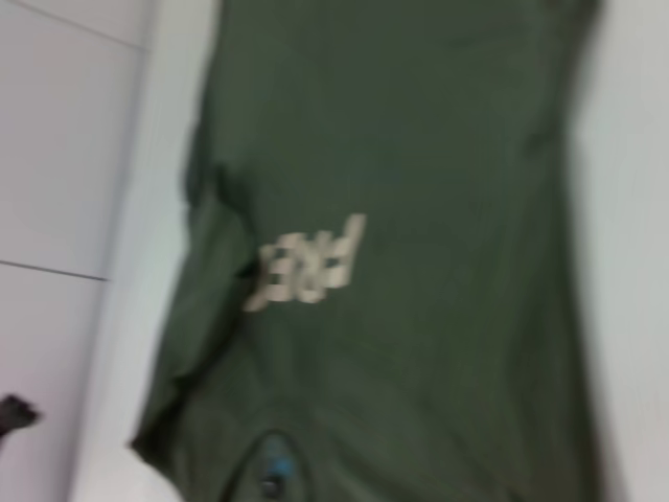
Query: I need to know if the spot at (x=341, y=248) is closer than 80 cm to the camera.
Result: yes
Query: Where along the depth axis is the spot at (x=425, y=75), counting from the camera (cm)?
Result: Its depth is about 38.9 cm.
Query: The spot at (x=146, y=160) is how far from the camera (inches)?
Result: 35.8 in from the camera.
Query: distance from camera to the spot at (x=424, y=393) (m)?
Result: It's roughly 0.324 m from the lens.
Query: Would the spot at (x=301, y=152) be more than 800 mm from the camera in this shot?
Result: no
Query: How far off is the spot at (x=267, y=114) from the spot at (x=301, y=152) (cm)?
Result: Looks like 9.4 cm.
